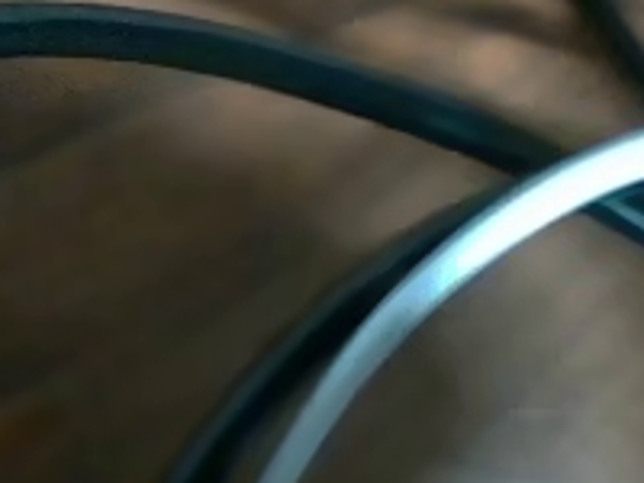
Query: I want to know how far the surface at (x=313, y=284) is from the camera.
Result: The surface at (x=313, y=284) sits about 12.4 centimeters away.
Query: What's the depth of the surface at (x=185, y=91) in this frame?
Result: It's 12.3 centimeters away.
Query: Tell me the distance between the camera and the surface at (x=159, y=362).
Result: The surface at (x=159, y=362) sits about 11.8 centimeters away.
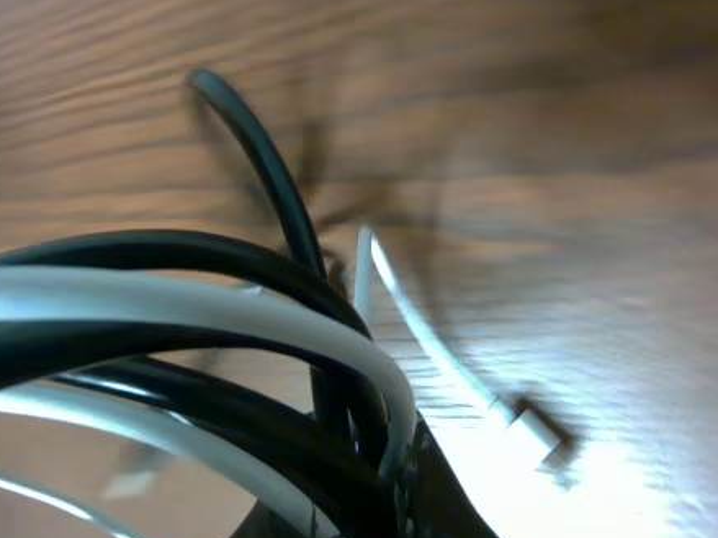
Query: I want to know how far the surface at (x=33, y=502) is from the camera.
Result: The surface at (x=33, y=502) sits about 29.6 centimeters away.
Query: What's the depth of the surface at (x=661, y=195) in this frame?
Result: It's 14.8 centimeters away.
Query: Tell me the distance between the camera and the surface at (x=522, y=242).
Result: The surface at (x=522, y=242) sits about 16.5 centimeters away.
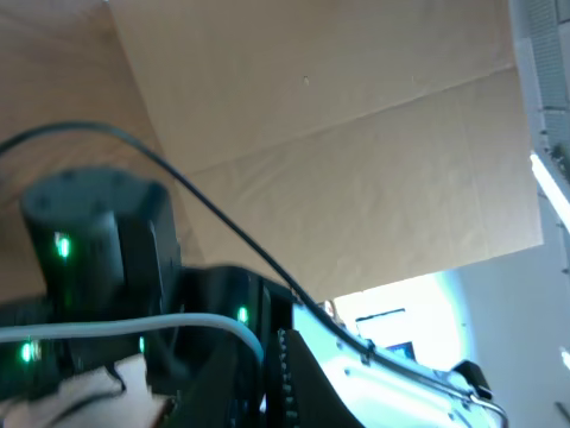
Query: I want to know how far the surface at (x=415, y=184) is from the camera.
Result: The surface at (x=415, y=184) sits about 89.6 centimeters away.
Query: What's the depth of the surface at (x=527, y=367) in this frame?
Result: It's 352.8 centimeters away.
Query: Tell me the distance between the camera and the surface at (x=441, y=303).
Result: The surface at (x=441, y=303) sits about 336.6 centimeters away.
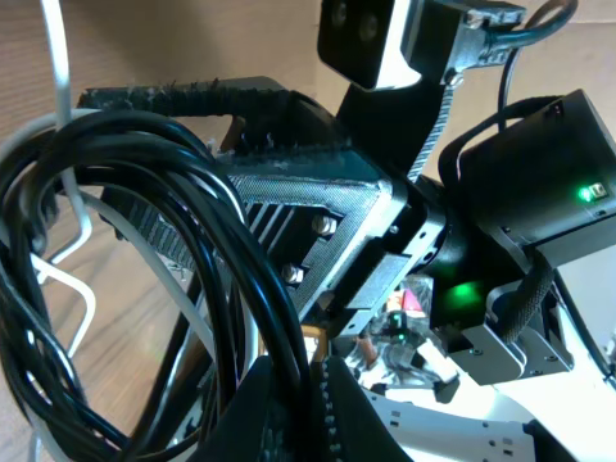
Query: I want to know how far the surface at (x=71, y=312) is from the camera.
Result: The surface at (x=71, y=312) sits about 29.9 centimeters away.
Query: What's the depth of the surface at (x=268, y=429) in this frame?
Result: It's 6.8 centimeters away.
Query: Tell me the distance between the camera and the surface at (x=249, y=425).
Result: The surface at (x=249, y=425) sits about 6.3 centimeters away.
